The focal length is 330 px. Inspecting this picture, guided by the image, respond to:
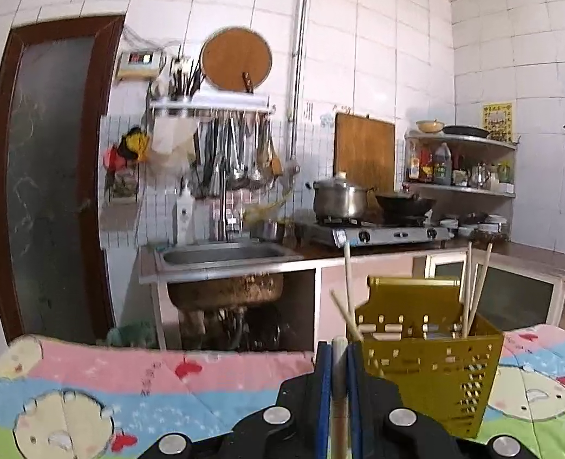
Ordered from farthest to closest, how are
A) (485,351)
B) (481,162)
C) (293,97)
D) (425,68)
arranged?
(425,68)
(481,162)
(293,97)
(485,351)

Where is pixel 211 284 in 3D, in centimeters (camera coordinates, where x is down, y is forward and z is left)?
(18.1, 112.0, 24.6)

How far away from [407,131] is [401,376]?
2.06m

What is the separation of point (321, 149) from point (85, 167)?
1.22 metres

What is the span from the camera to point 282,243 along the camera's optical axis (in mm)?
1497

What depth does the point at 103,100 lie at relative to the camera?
4.338ft

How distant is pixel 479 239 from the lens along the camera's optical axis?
175.5 cm

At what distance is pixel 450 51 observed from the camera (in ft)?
7.03

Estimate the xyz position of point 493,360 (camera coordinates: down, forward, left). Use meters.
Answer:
(0.124, 0.260, -0.202)

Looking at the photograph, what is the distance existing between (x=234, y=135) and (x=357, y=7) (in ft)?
4.00

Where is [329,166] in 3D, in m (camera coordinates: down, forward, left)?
(-0.354, 1.828, -0.254)

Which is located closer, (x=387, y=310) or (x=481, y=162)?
(x=387, y=310)

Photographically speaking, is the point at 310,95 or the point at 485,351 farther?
the point at 310,95

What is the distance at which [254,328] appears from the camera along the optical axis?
5.150 feet

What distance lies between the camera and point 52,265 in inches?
52.16

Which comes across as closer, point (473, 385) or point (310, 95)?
point (473, 385)

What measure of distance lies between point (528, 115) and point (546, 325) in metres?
1.82

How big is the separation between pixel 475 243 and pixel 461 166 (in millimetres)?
577

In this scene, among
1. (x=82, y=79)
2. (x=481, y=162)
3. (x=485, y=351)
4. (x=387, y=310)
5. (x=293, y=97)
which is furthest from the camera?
(x=481, y=162)

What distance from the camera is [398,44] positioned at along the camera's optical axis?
1.93m

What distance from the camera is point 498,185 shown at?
5.793ft

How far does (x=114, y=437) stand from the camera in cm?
27.7

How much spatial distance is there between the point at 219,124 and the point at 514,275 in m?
1.56
